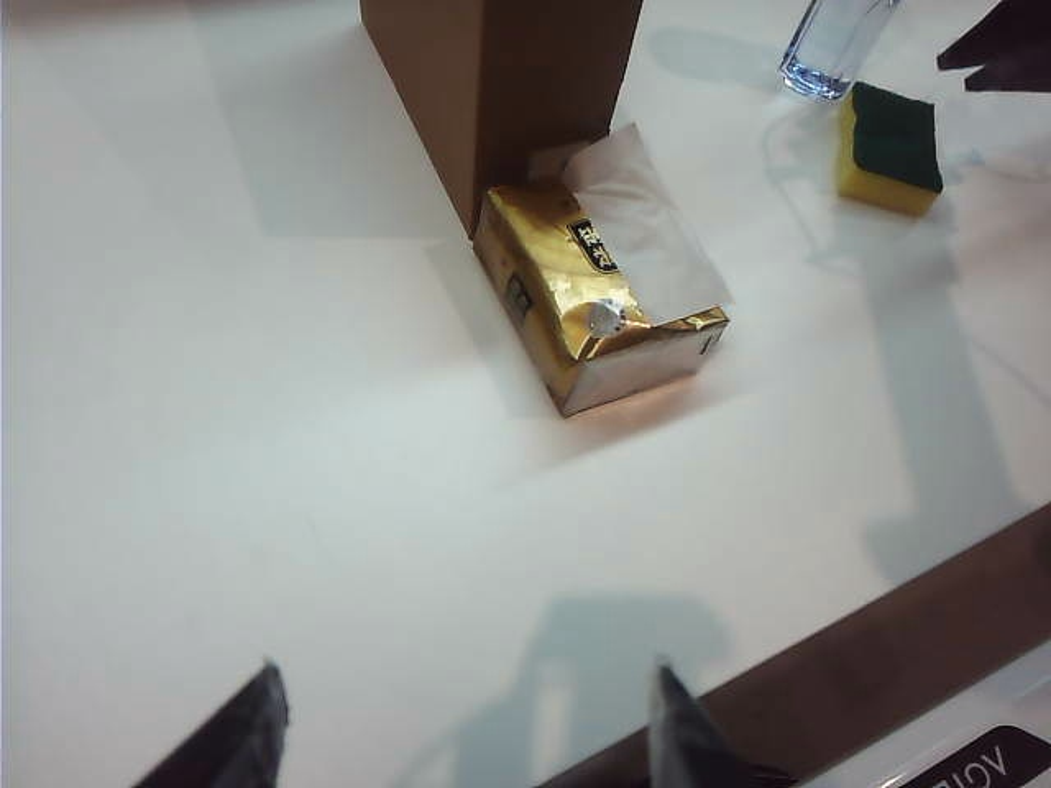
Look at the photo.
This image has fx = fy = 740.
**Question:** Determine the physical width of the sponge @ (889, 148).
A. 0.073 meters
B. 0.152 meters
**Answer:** A.

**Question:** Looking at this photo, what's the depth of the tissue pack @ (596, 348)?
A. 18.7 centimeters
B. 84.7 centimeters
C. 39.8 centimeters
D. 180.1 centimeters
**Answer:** C.

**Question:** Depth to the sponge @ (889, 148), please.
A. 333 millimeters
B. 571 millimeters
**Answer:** B.

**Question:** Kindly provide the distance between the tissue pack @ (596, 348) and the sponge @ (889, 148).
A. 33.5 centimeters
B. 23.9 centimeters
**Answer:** A.

